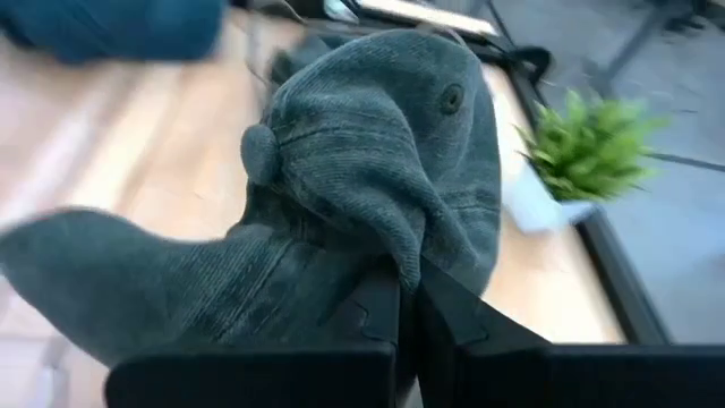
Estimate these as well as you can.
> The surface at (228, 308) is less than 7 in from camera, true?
yep
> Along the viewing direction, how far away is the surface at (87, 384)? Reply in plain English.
I'd say 9.7 in.
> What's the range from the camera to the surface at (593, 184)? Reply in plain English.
Roughly 13.6 in from the viewpoint.
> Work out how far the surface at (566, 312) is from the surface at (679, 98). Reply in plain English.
I get 137.6 in.
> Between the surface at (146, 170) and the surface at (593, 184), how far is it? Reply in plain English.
Around 17.1 in.
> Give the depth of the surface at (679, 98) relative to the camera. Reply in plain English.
Looks like 112.1 in.
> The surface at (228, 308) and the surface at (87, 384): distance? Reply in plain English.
About 9.7 in apart.
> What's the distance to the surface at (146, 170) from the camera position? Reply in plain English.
14.3 in from the camera.
